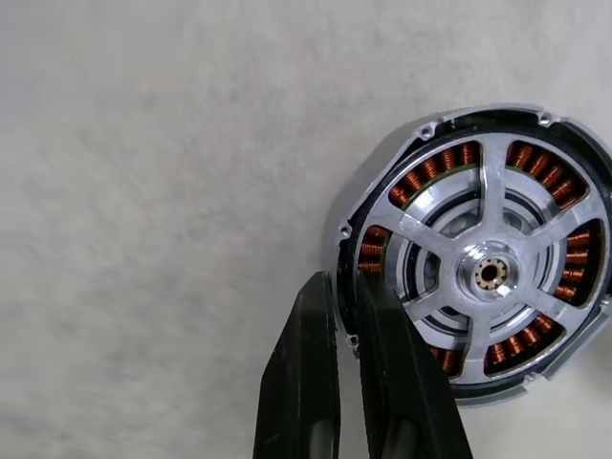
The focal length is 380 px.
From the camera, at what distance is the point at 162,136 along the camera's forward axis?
11.9 cm

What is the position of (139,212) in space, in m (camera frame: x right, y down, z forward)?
(-0.051, -0.005, 0.119)

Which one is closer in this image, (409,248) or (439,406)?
(439,406)

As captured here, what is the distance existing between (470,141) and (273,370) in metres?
0.072

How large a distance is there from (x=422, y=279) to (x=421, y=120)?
43 mm

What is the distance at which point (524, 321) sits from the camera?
102 mm

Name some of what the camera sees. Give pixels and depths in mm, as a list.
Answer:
- motor housing (478, 244): 95 mm
- spoked rotor (490, 271): 98 mm

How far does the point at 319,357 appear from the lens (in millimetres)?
67

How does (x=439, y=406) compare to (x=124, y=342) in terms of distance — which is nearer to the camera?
(x=439, y=406)

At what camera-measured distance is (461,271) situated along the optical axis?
96 millimetres

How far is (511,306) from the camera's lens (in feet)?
0.327

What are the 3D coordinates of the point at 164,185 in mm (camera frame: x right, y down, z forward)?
(-43, -14, 120)

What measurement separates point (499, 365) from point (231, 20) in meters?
0.134

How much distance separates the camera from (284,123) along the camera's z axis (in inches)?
4.93

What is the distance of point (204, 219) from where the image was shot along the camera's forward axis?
0.403 ft

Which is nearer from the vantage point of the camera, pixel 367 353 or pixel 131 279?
pixel 367 353

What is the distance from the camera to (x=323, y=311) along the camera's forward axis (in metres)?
0.079

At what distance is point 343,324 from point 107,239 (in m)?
0.077
